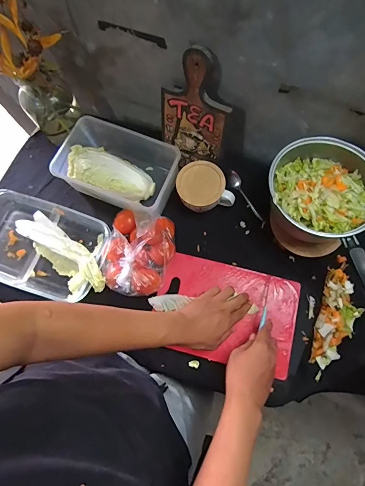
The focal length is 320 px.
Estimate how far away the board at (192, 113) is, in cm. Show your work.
Endpoints: (193, 45), (200, 159)
Real size: about 22.0 cm
Apparent size = sqrt((200 - 193)^2 + (159 - 45)^2) = 114 px
Depth = focal length * real size / apparent size = 320 * 22.0 / 114 = 61.8 cm
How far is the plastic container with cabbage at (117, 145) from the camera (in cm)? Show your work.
Endpoints: (60, 146), (173, 188)
Real size: about 26.5 cm
Apparent size = sqrt((173 - 60)^2 + (188 - 146)^2) = 121 px
Depth = focal length * real size / apparent size = 320 * 26.5 / 121 = 70.1 cm
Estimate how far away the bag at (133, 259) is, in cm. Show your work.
Endpoints: (126, 212), (126, 295)
Real size: about 16.5 cm
Apparent size = 295 - 212 = 83 px
Depth = focal length * real size / apparent size = 320 * 16.5 / 83 = 63.6 cm
